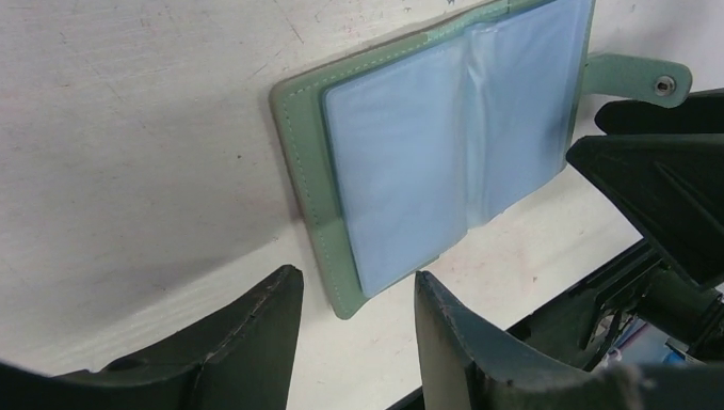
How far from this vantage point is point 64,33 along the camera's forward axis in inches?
4.13

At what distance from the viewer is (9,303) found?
12.2 centimetres

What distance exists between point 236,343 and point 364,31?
10.7 centimetres

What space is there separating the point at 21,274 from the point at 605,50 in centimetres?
26.5

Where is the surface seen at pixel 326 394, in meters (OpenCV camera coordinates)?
(-0.017, 0.095, 0.227)

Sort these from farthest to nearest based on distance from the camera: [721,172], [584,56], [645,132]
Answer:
[645,132], [584,56], [721,172]

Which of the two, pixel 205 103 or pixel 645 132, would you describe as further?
pixel 645 132

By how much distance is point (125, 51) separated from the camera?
0.114 meters

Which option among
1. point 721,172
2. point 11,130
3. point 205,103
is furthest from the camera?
point 721,172

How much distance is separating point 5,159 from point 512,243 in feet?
0.788

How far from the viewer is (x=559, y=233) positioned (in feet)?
0.996

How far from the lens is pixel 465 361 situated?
0.074 m

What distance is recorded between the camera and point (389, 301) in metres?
0.224

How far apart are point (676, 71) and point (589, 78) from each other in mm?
38

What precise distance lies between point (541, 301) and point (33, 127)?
1.062 ft

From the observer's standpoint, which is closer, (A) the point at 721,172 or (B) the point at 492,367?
(B) the point at 492,367

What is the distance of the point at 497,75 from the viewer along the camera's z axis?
0.630 ft

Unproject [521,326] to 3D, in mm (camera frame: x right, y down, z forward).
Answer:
(124, 93, 349)

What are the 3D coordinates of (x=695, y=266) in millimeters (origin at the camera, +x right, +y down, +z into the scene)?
(142, 26, 191)

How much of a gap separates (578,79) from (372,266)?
0.141 metres

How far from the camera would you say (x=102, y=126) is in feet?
0.385

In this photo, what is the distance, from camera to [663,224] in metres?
0.197

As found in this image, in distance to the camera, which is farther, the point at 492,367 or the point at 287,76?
the point at 287,76
